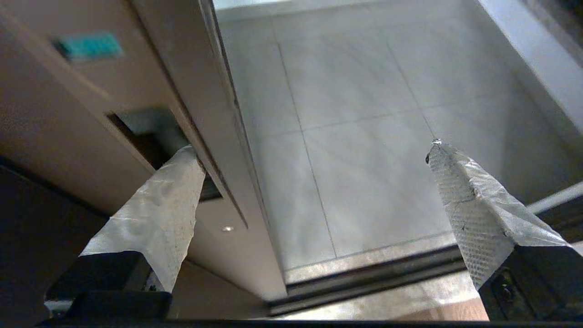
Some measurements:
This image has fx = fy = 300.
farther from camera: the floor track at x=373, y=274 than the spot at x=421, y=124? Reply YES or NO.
NO

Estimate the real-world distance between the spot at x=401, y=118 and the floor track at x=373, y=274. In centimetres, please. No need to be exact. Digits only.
77

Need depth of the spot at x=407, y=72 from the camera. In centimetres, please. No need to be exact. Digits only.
160

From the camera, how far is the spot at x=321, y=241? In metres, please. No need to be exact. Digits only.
1.26

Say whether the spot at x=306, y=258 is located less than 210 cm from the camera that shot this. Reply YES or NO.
YES

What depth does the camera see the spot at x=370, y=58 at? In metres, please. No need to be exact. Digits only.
1.63

